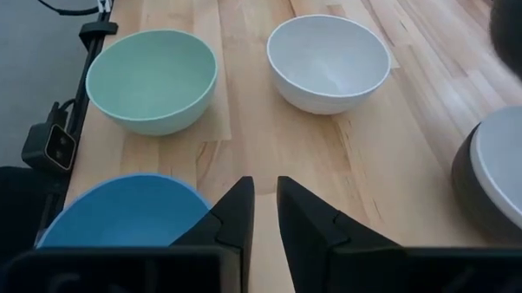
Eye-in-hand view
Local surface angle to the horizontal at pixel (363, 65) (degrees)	55
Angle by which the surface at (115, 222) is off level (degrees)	60
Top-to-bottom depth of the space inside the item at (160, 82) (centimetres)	6.3
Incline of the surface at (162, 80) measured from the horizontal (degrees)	36
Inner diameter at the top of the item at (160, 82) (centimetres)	14.0
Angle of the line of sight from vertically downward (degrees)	32
